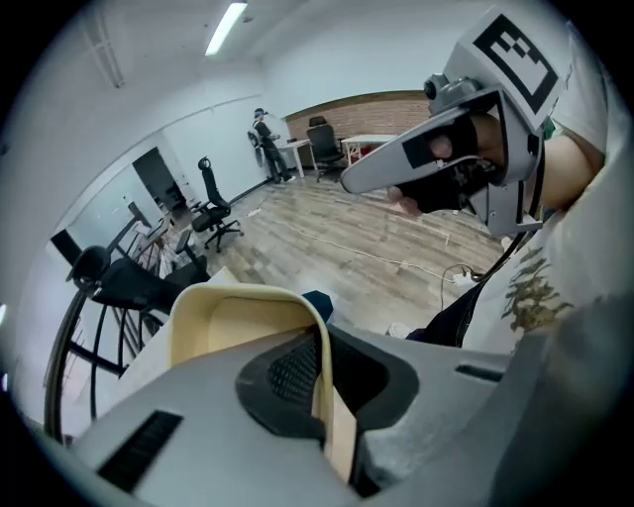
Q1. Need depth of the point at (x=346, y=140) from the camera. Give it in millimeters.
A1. 1974 mm or so.

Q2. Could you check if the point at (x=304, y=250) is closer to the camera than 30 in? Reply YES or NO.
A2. NO

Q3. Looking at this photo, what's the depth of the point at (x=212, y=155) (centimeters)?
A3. About 246.5 cm from the camera.

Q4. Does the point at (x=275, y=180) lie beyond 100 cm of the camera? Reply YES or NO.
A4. YES

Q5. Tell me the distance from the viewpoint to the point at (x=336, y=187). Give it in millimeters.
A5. It's about 2516 mm away.

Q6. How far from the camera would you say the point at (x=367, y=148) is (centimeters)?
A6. Maybe 225.0 cm.

